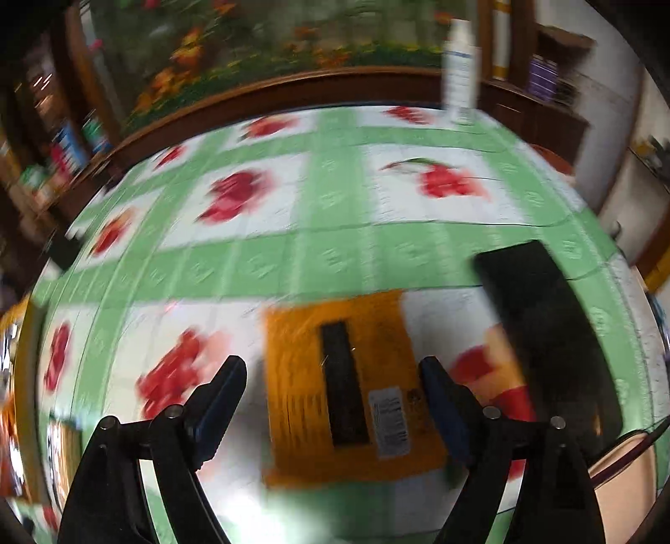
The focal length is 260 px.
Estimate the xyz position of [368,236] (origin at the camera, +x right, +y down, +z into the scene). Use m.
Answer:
(0.027, -0.038, 0.181)

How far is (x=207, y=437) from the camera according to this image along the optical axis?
67 millimetres

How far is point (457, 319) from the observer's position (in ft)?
0.447

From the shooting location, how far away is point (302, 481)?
3.87 inches

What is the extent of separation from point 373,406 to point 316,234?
0.126 metres

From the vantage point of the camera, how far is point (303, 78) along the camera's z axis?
0.752 meters

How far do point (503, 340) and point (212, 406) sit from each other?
0.151m

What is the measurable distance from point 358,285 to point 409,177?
130 mm

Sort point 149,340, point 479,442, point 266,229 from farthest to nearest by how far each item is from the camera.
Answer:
point 266,229
point 149,340
point 479,442

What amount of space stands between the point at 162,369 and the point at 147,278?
0.318 ft

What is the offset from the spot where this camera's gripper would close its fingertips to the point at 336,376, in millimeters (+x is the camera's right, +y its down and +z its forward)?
(2, 7, -7)

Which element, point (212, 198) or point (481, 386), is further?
point (212, 198)

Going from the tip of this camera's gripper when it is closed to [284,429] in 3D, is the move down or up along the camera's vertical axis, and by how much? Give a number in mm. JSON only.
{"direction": "down", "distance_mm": 33}

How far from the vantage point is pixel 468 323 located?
5.28 inches

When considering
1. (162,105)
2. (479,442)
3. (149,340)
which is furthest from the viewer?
(162,105)

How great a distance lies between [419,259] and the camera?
164 millimetres

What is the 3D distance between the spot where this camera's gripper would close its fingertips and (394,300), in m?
0.049

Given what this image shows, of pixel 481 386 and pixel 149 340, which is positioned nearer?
pixel 481 386

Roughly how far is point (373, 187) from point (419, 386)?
170mm

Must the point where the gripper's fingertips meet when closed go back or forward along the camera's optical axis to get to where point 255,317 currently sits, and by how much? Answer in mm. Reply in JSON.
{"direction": "forward", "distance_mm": 25}

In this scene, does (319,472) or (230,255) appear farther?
(230,255)

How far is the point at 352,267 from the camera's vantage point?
0.547 feet

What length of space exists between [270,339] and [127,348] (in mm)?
126

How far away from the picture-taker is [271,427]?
0.114 m

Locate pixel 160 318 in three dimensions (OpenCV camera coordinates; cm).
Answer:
(-12.8, 2.2, 16.3)

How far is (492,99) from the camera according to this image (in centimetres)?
73.5

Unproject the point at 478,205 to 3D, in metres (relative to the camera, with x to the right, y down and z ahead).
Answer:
(0.128, -0.073, 0.188)
